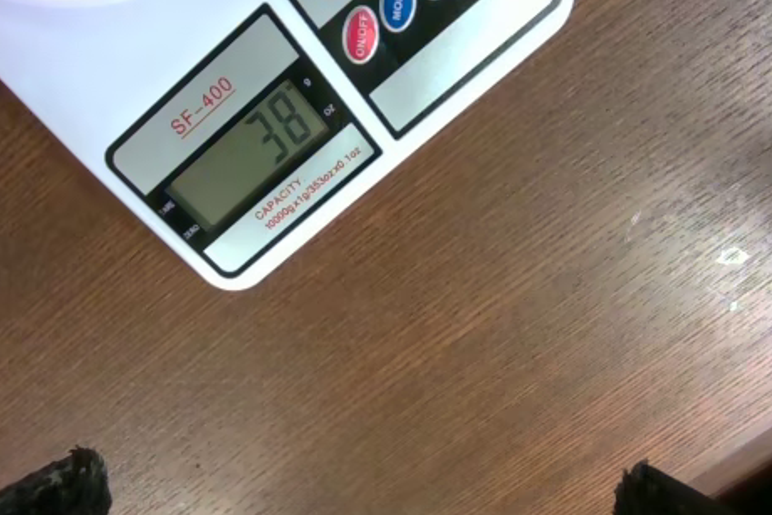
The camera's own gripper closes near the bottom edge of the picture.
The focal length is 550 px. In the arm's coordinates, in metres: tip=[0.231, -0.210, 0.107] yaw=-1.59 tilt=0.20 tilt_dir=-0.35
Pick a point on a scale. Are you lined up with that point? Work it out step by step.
Scale: at (239, 104)
Going straight down, the gripper lands at: (349, 303)
Error right in the picture: about -0.035 m
Error up in the picture: about 0.070 m
Picture right, in the arm's axes = (cos(yaw), sin(yaw)) = (cos(-1.59), sin(-1.59)) = (-0.019, -1.000)
Picture up, in the arm's axes = (-sin(yaw), cos(yaw)) = (1.000, -0.019)
Move = error right * picture right + error up * picture up = -0.035 * (-0.019, -1.000) + 0.070 * (1.000, -0.019) = (0.071, 0.034) m
Target = tip + move = (0.231, -0.210) + (0.071, 0.034) = (0.302, -0.176) m
Distance to move = sqrt(0.071^2 + 0.034^2) = 0.079 m
Lined up (within 0.02 m)? 0.079 >= 0.02, so no
